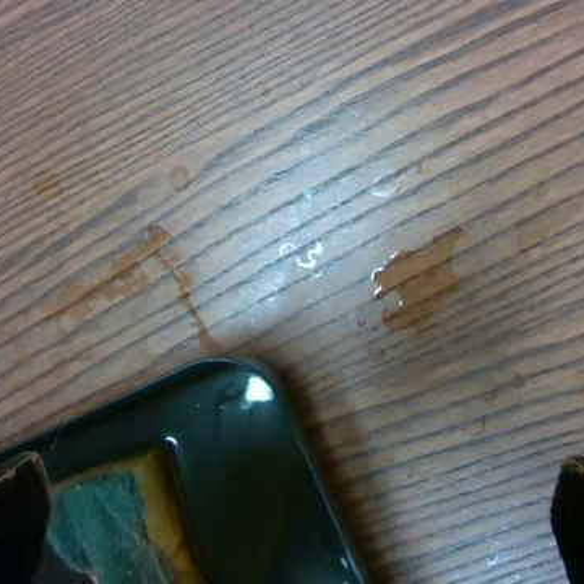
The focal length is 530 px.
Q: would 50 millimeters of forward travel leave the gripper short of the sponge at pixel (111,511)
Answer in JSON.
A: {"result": true}
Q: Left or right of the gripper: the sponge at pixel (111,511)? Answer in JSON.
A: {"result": "left"}
